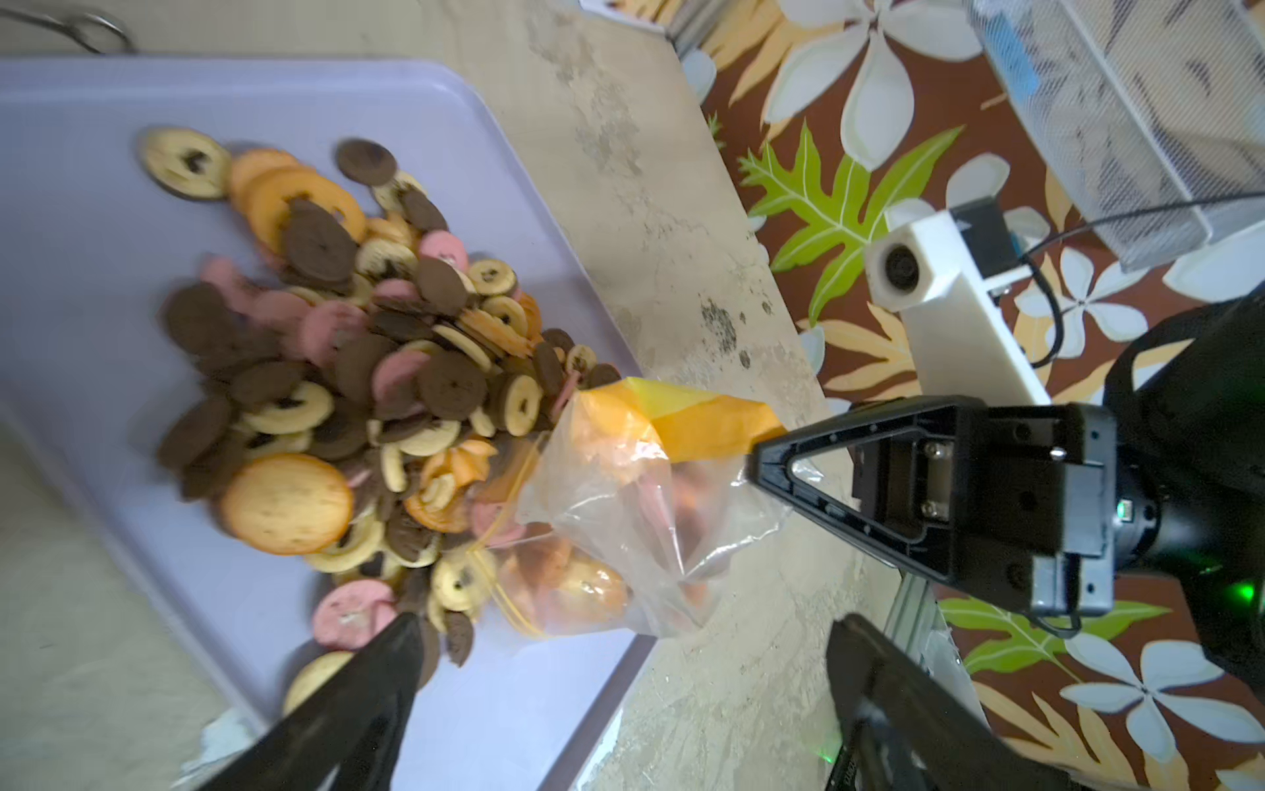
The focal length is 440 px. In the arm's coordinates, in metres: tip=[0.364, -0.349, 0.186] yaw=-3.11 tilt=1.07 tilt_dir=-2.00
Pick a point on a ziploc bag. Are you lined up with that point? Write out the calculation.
Ziploc bag: pixel (617, 509)
Going straight down, the gripper lands at: (411, 624)
Error right in the picture ≈ 0.032 m
Error up in the picture ≈ 0.038 m
Picture right, in the arm's axes = (cos(yaw), sin(yaw)) = (cos(-3.11), sin(-3.11)) = (-1.000, -0.032)
Picture up, in the arm's axes = (-sin(yaw), cos(yaw)) = (0.032, -1.000)
Move = error right * picture right + error up * picture up = 0.032 * (-1.000, -0.032) + 0.038 * (0.032, -1.000) = (-0.031, -0.039) m
New position = tip + move = (0.364, -0.349) + (-0.031, -0.039) = (0.333, -0.388) m
Length of the move = sqrt((-0.031)^2 + (-0.039)^2) = 0.050 m
Lined up (within 0.02 m)? 0.050 >= 0.02, so no
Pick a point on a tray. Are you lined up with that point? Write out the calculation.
Tray: pixel (125, 237)
Going straight down, the gripper lands at: (411, 624)
Error right in the picture ≈ -0.142 m
Error up in the picture ≈ 0.139 m
Picture right, in the arm's axes = (cos(yaw), sin(yaw)) = (cos(-3.11), sin(-3.11)) = (-1.000, -0.032)
Picture up, in the arm's axes = (-sin(yaw), cos(yaw)) = (0.032, -1.000)
Move = error right * picture right + error up * picture up = -0.142 * (-1.000, -0.032) + 0.139 * (0.032, -1.000) = (0.146, -0.134) m
New position = tip + move = (0.364, -0.349) + (0.146, -0.134) = (0.510, -0.483) m
Length of the move = sqrt(0.146^2 + (-0.134)^2) = 0.198 m
Lined up (within 0.02 m)? 0.198 >= 0.02, so no
